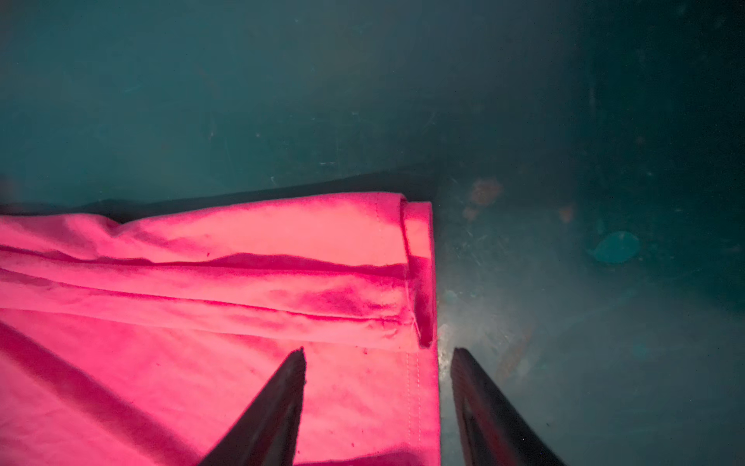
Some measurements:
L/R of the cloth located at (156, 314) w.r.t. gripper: left
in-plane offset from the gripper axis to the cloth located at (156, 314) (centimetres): left 14.7, then down 4.7
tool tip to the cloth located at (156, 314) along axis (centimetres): 7.4
